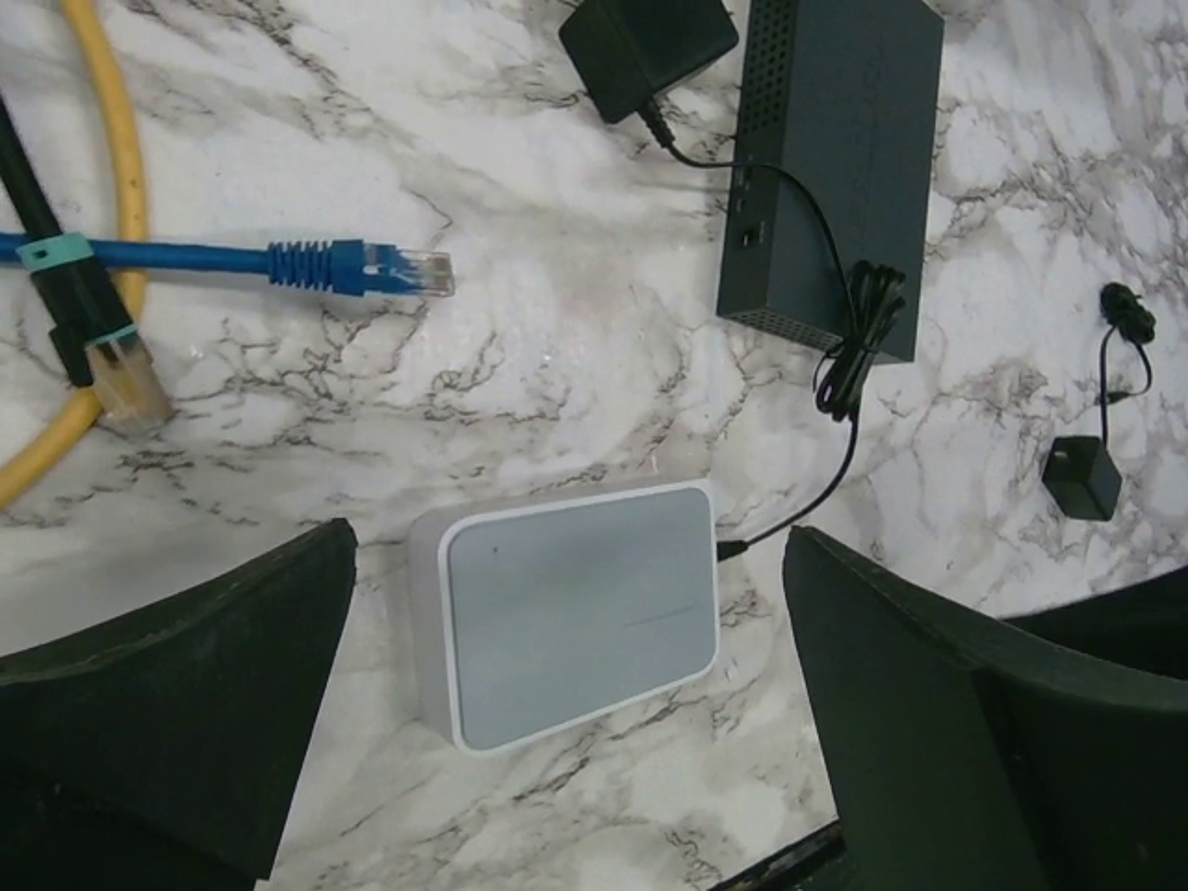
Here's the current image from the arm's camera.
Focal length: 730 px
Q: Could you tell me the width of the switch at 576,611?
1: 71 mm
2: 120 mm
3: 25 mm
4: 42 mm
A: 1
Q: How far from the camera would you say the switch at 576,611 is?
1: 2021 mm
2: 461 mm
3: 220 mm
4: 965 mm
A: 3
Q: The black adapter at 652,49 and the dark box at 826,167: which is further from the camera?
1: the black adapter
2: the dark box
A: 2
